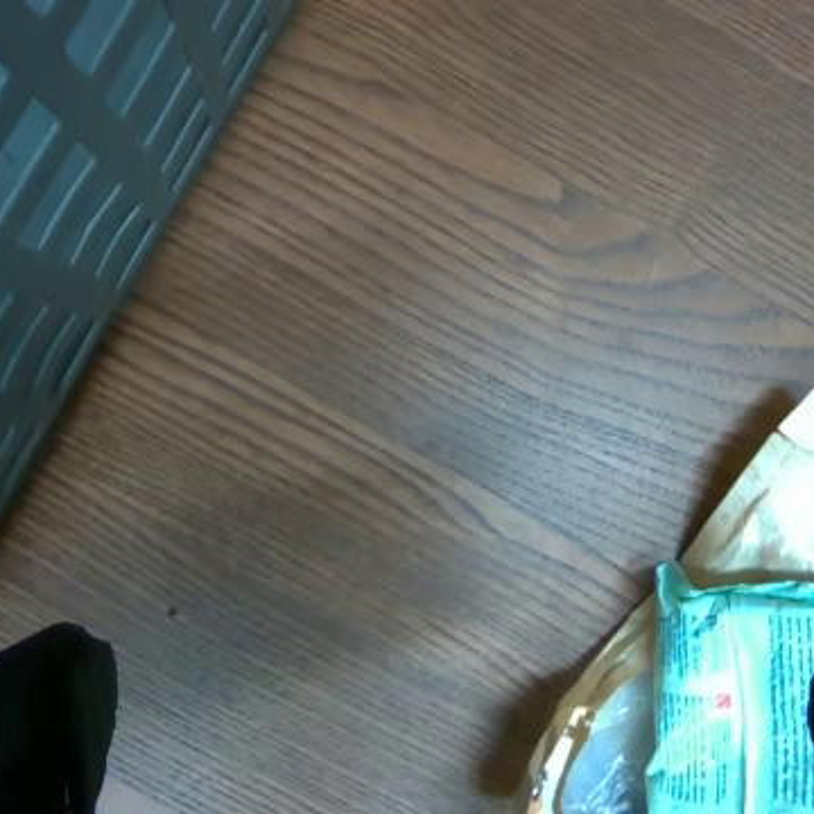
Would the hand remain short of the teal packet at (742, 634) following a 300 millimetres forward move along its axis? Nope.
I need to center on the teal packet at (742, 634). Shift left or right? I'd say right.
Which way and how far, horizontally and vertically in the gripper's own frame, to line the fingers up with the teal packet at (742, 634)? Move the gripper 98 millimetres to the right and 107 millimetres down.
